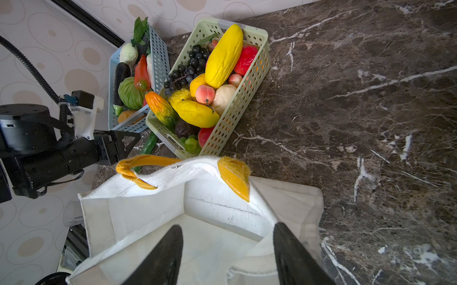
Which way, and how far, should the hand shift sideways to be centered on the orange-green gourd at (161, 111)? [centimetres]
Just about 16.0 cm to the left.
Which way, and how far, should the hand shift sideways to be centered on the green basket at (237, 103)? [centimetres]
Just about 2.3 cm to the right.
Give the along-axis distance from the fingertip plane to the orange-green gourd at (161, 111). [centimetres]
It's 32.0 cm.
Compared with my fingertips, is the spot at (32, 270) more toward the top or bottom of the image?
The spot at (32, 270) is nearer the bottom of the image than the fingertips.
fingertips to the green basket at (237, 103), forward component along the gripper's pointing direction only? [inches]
I'd say 10.6 in.
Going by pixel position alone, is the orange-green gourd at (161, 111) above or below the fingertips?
The orange-green gourd at (161, 111) appears above the fingertips in the picture.
